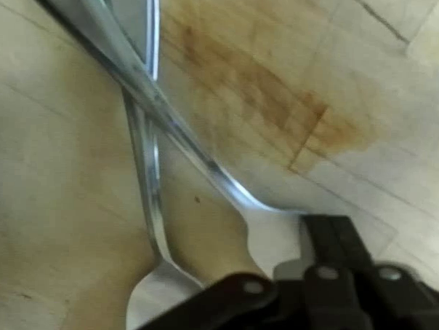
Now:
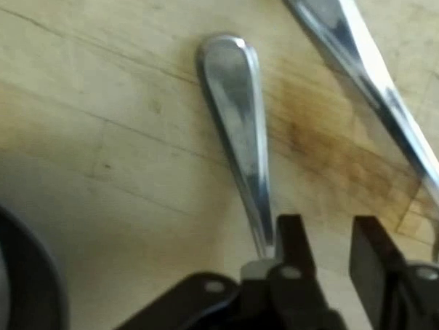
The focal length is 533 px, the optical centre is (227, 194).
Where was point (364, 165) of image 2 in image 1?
[261, 87]
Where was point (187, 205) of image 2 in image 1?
[70, 109]
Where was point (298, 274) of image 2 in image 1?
on the gripper
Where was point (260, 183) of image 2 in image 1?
[147, 91]
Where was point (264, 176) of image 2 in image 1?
[155, 87]
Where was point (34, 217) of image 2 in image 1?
out of view
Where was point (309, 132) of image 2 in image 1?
[205, 39]
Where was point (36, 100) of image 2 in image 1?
out of view
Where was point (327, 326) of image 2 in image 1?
on the gripper
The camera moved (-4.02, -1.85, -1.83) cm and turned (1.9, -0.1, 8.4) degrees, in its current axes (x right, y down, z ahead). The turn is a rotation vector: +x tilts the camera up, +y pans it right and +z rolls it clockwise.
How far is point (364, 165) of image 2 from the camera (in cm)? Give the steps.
Same point in image 1: (261, 87)
Lens distortion: small
With the camera's turn undone = (261, 87) rotated by (-1.9, 0.1, -8.4) degrees = (247, 101)
Shift in x = 247 - 364 = -117 px
Pixels from centre = 247 - 227 = 20 px
Depth = (focal length × move right - pixels from centre × move ahead) / shift = (533 × (-4.02) - 20 × (-1.83)) / (-117) = (-2142.66 - (-36.6)) / (-117) = -2106.06 / (-117) = 18.0 cm
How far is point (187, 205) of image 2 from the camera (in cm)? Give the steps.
Same point in image 1: (70, 109)
Lens distortion: small
With the camera's turn undone = (70, 109) rotated by (-1.9, 0.1, -8.4) degrees = (62, 151)
Shift in x = 62 - 187 = -125 px
Pixels from centre = 62 - 227 = -165 px
Depth = (focal length × move right - pixels from centre × move ahead) / shift = (533 × (-4.02) - (-165) × (-1.83)) / (-125) = (-2142.66 - 301.95) / (-125) = -2444.61 / (-125) = 19.6 cm
